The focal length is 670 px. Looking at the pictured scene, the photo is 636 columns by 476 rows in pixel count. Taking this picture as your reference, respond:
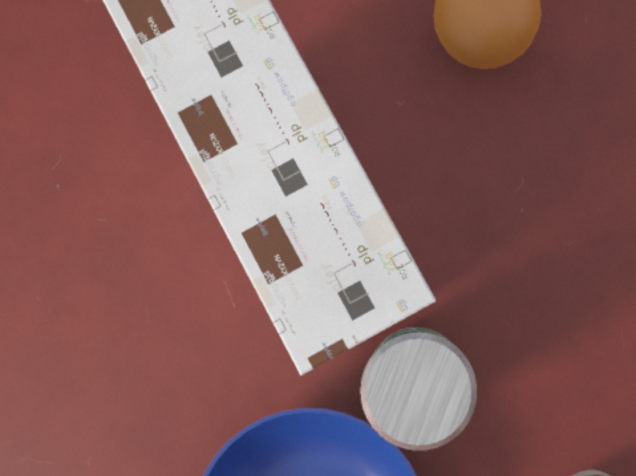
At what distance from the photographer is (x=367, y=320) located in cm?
24.8

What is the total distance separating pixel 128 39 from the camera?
272mm

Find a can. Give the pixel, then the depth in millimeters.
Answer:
(418, 389), 417 millimeters

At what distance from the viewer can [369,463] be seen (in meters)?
0.513

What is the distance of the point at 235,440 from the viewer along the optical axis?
1.630 ft

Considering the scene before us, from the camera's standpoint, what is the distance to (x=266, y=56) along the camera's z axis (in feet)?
0.865

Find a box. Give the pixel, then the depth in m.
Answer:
(251, 125), 0.262 m

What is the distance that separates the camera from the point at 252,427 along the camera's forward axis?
1.626 ft

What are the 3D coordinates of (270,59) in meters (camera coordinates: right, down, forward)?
(-0.018, -0.069, 0.263)

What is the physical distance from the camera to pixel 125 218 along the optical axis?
0.570m

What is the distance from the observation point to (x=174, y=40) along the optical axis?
269 millimetres

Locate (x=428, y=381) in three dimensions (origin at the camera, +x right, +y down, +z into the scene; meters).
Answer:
(0.070, 0.090, 0.417)
